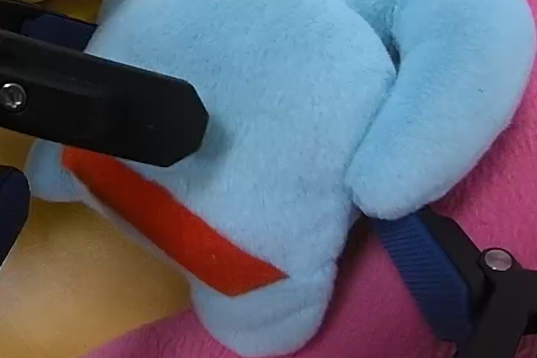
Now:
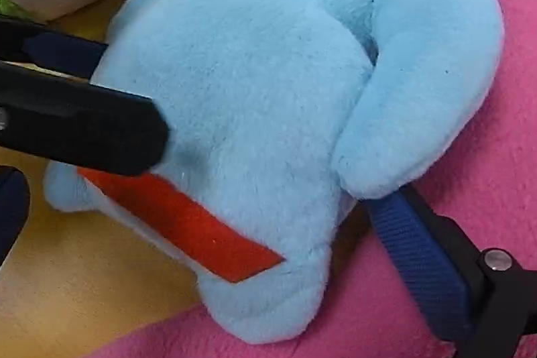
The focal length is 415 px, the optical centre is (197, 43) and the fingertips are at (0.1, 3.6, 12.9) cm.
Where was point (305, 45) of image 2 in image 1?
[326, 43]
